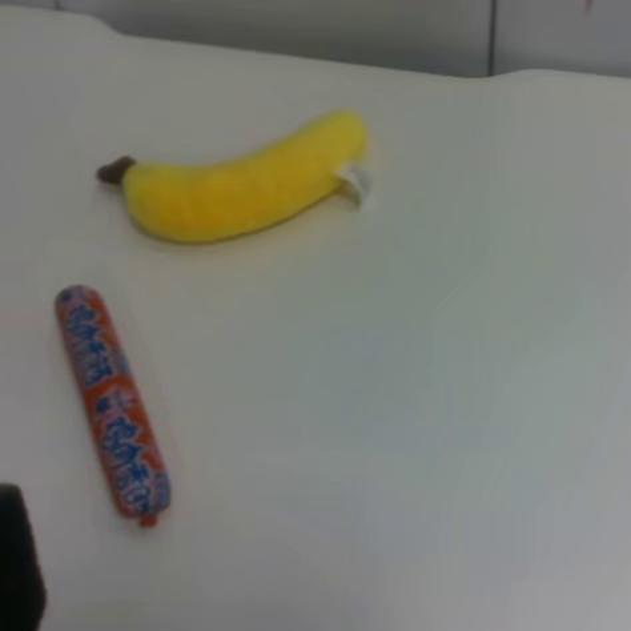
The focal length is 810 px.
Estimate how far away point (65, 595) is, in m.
0.394
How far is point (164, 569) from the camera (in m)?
0.401
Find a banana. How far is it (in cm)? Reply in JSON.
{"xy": [233, 184], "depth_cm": 52.5}
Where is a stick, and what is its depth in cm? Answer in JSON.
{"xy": [113, 401], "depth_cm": 43.5}
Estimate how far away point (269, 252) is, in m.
0.539
